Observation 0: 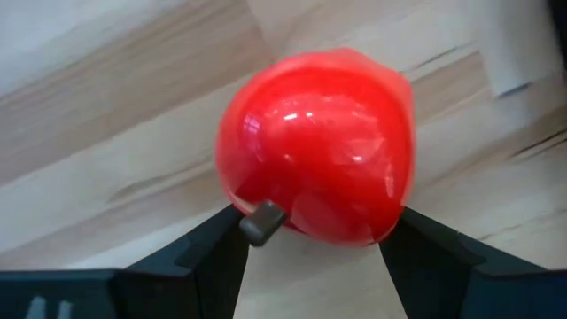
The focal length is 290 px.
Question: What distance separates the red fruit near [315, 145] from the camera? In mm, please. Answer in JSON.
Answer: {"value_mm": 70}

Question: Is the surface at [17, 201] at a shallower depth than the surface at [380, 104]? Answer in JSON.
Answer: {"value": false}

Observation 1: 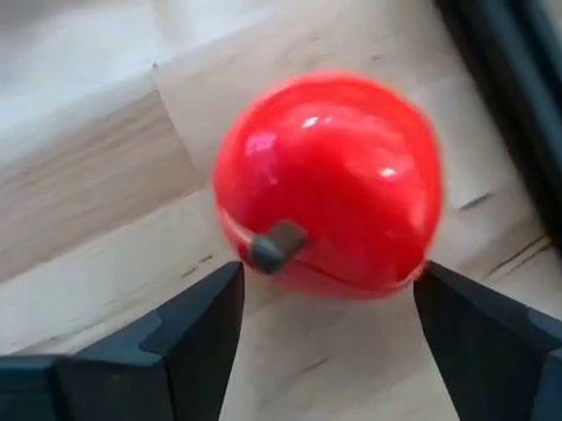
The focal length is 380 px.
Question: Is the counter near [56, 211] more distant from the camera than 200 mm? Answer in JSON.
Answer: {"value": false}

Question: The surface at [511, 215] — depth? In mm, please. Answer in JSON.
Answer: {"value_mm": 131}

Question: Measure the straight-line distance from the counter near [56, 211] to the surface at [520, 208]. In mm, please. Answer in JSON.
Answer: {"value_mm": 159}

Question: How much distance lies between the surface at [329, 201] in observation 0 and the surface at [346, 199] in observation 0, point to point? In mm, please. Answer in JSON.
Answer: {"value_mm": 4}

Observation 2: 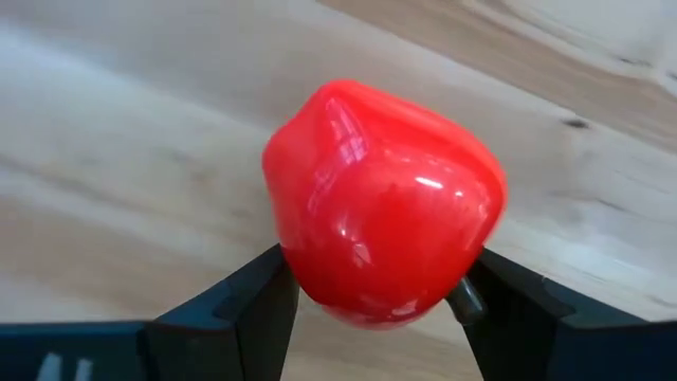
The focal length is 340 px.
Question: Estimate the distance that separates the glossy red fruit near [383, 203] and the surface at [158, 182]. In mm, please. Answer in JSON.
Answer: {"value_mm": 94}

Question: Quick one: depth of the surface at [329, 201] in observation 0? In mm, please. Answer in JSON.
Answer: {"value_mm": 73}

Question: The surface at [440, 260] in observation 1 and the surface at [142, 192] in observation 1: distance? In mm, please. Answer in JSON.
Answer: {"value_mm": 104}

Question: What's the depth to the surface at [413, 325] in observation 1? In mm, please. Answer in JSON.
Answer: {"value_mm": 128}

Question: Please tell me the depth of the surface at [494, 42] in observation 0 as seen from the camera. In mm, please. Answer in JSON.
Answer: {"value_mm": 109}

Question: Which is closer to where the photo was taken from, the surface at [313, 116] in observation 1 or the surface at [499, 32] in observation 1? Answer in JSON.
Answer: {"value": "surface at [313, 116] in observation 1"}

